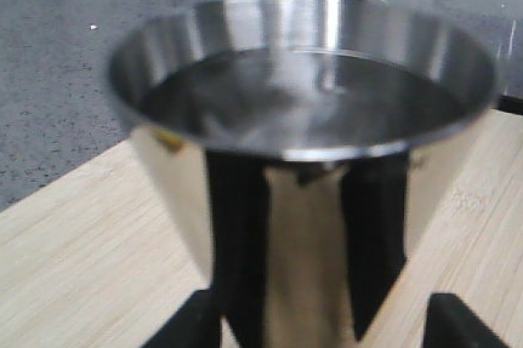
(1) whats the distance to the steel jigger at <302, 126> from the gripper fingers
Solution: I estimate 4.3 cm.
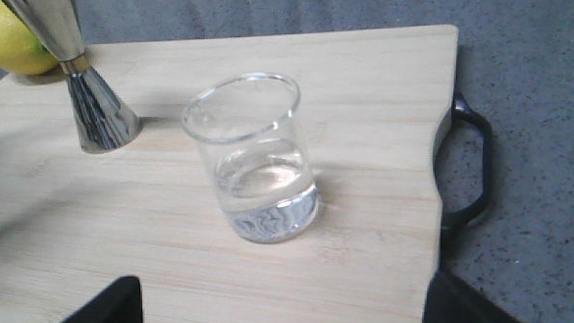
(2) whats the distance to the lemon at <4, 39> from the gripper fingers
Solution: I estimate 35.3 cm.
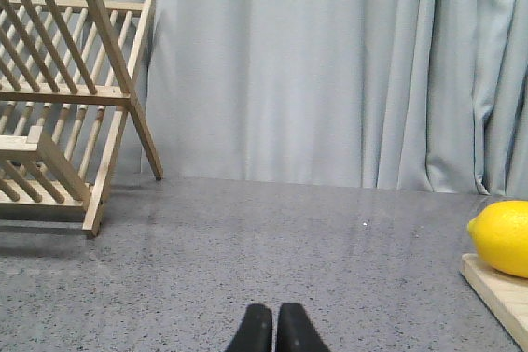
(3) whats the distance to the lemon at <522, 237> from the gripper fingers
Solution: I estimate 31.9 cm.
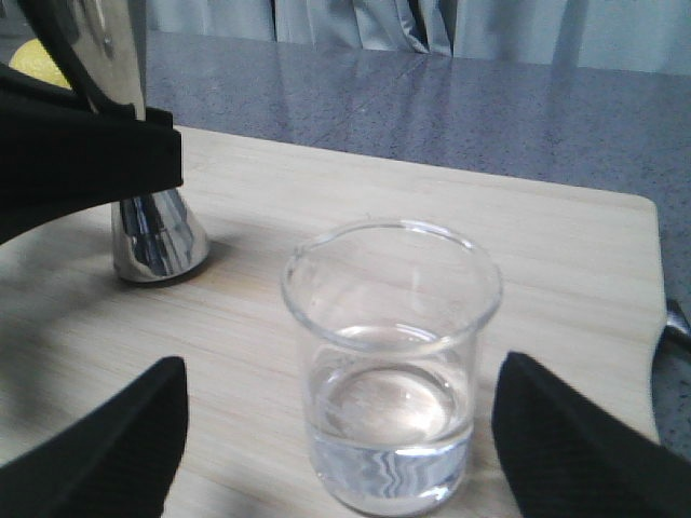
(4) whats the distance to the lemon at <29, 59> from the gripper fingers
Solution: I estimate 29.2 cm.
